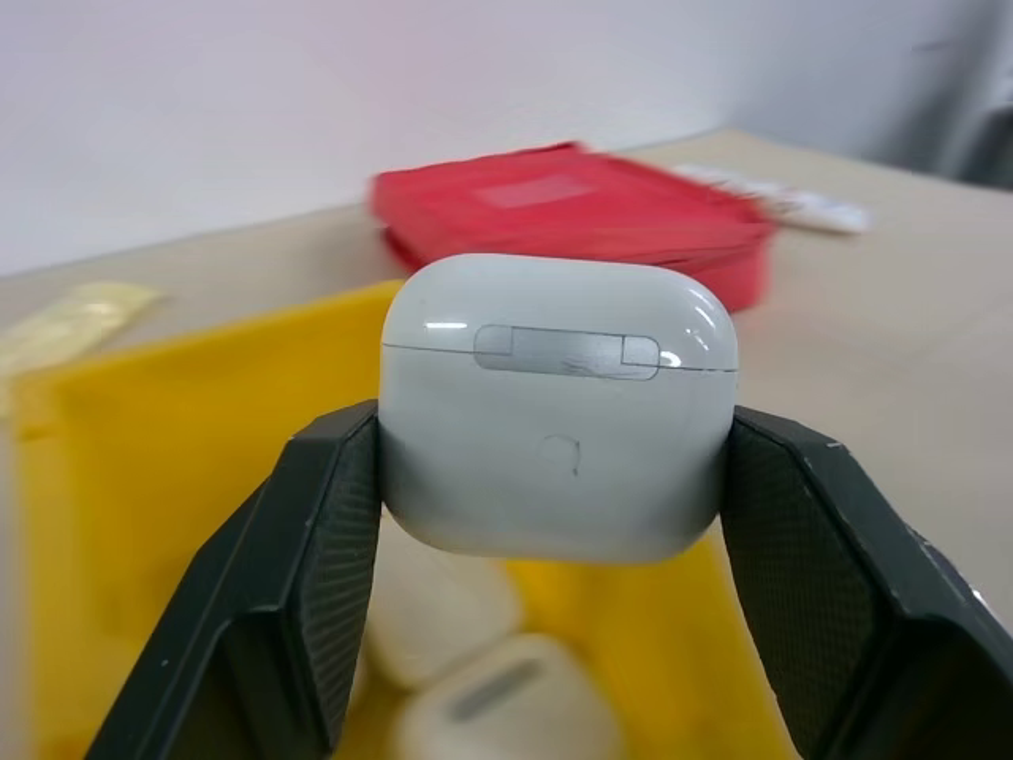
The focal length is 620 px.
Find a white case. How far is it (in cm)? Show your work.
Pixel: (557, 409)
Endpoints: (378, 397), (731, 422)
Span in the image = √((731 − 378)² + (422 − 397)²) = 354 px
Actual span ≈ 5.0 cm
Distance = focal length × actual span ÷ span in the image = 620 × 5.0 ÷ 354 = 8.8 cm
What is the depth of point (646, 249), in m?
0.31
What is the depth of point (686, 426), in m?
0.08
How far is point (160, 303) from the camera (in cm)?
37.4
